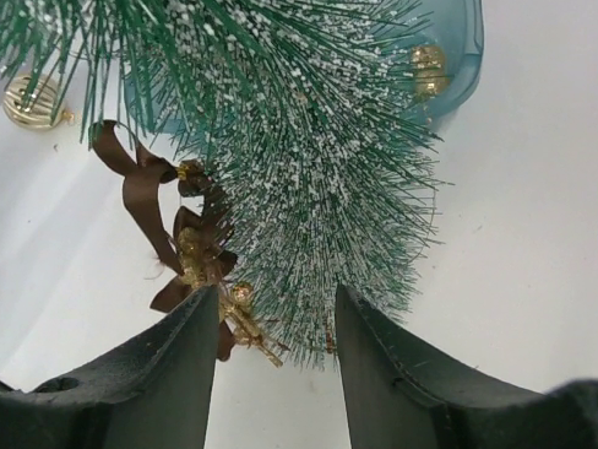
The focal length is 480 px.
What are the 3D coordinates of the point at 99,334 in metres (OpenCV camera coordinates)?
(-0.202, 0.111, 0.473)

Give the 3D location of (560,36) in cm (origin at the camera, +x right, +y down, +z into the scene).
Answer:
(28.7, -20.6, 54.2)

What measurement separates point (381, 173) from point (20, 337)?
0.462 meters

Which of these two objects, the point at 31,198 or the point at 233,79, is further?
the point at 31,198

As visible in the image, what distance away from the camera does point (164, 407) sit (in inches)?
3.14

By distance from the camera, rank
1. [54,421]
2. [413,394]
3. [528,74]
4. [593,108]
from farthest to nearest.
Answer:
[528,74] → [593,108] → [413,394] → [54,421]

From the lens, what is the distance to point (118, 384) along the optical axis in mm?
73

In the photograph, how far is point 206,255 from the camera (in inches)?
9.02

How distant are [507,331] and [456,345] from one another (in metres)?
0.043

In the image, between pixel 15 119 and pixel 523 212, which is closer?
pixel 523 212

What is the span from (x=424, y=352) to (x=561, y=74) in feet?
1.723

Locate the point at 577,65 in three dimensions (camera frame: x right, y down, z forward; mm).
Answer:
(292, -166, 517)

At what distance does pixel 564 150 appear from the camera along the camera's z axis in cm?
47.0

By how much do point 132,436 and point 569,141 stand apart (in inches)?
20.14

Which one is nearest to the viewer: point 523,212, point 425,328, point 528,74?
point 425,328

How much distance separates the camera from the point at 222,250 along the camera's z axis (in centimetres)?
23.0

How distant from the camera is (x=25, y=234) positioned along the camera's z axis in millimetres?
560

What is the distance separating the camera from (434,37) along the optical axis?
0.566 meters

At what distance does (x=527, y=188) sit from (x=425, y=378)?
432mm

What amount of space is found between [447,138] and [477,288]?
16.9 cm

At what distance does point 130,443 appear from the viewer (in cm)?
6.2

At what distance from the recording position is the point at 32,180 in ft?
1.977

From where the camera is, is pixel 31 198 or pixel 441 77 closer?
pixel 441 77
